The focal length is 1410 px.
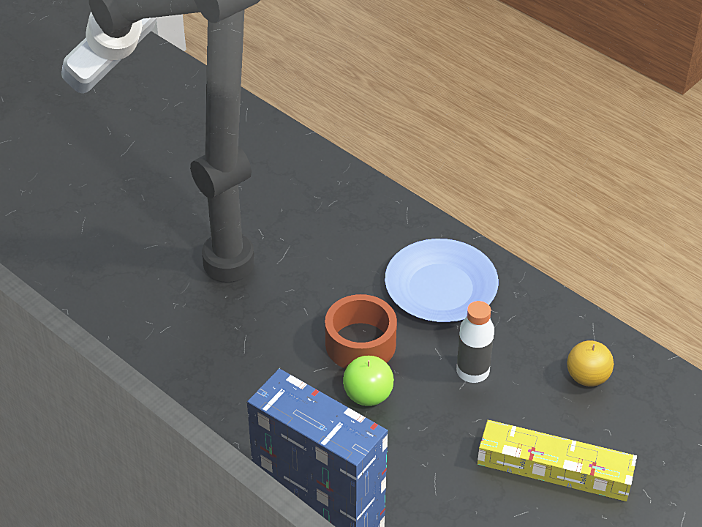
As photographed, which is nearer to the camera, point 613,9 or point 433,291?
point 433,291

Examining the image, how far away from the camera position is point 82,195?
6.982ft

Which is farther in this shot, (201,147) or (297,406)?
(201,147)

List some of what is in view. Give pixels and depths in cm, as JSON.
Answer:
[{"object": "plate", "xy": [440, 279], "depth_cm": 200.6}]

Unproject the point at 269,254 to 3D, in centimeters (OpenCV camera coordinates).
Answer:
(-11.8, -1.3, 204.4)

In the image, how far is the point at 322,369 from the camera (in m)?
1.896

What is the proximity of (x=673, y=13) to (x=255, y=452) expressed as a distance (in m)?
1.892

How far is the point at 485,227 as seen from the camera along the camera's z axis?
2976 millimetres

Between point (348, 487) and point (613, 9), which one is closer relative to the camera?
point (348, 487)

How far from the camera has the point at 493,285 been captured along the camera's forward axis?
6.492ft

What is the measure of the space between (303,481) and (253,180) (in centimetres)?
65.6

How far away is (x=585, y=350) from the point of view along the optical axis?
72.79 inches

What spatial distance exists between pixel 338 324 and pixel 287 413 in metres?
0.373

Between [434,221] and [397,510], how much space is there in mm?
511

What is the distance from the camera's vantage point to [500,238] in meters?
2.953

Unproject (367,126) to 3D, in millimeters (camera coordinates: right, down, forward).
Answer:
(37, -311, 3198)

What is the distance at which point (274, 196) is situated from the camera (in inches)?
83.75

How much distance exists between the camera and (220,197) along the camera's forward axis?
190.3 cm
